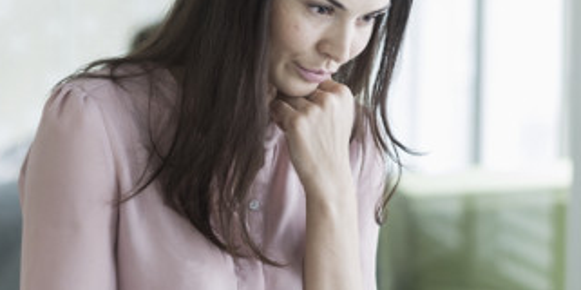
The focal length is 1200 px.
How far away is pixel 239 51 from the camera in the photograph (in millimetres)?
1270

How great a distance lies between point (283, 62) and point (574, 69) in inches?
53.3

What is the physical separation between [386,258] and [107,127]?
1.70 meters

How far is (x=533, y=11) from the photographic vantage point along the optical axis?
8.82 feet

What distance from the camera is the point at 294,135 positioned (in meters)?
1.33

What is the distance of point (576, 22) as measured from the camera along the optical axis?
2.52 meters

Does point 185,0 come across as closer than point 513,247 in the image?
Yes

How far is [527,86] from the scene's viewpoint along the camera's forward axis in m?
2.71

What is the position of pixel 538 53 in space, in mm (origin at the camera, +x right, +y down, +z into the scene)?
(551, -204, 2684)

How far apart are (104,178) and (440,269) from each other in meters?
1.75

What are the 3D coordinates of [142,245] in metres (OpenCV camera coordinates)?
(-0.16, 0.11, 1.28)

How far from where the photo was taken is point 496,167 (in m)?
2.79

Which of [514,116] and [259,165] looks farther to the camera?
[514,116]

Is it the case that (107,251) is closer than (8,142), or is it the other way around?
(107,251)

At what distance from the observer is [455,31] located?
2824mm

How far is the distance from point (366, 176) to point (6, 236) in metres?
1.40

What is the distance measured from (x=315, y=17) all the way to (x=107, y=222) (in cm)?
31

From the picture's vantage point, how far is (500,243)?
2799 millimetres

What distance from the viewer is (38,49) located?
2.65 metres

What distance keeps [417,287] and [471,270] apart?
14 centimetres

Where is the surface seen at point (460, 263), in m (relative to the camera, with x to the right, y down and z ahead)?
(0.40, 0.28, 2.86)
